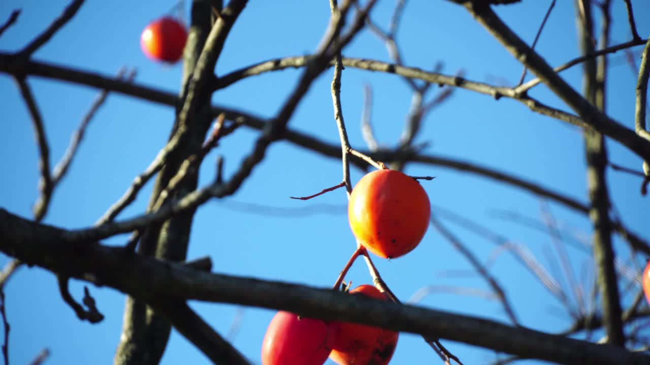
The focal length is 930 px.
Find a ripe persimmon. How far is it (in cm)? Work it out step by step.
Position in the image: (389, 212)
Endpoints: (380, 170), (398, 256)
Size in the image = sqrt((398 - 380)^2 + (256 - 170)^2) = 88 px
Actual size: about 6.4 cm
Distance from the camera = focal length * actual size / size in the image = 930 * 6.4 / 88 = 67.6 cm
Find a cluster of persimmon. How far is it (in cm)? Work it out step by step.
Position in the image: (385, 237)
Endpoints: (309, 364), (412, 178)
Size in the image = sqrt((412 - 309)^2 + (364 - 178)^2) = 213 px
Actual size: about 15.1 cm
Distance from the camera = focal length * actual size / size in the image = 930 * 15.1 / 213 = 65.9 cm
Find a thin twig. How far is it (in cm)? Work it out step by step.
Position in the image: (41, 149)
Endpoints: (22, 77), (41, 219)
Size in the image = sqrt((41 - 22)^2 + (219 - 77)^2) = 143 px
Actual size: about 13.0 cm
Distance from the camera = focal length * actual size / size in the image = 930 * 13.0 / 143 = 84.5 cm
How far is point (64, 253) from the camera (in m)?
0.505
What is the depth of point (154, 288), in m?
0.503
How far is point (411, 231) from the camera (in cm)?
66.4
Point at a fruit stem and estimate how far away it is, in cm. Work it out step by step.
Position in the image: (378, 277)
Endpoints: (359, 245), (398, 302)
Size in the image = sqrt((398 - 359)^2 + (302 - 245)^2) = 69 px
Actual size: about 4.9 cm
Distance from the camera = focal length * actual size / size in the image = 930 * 4.9 / 69 = 66.0 cm
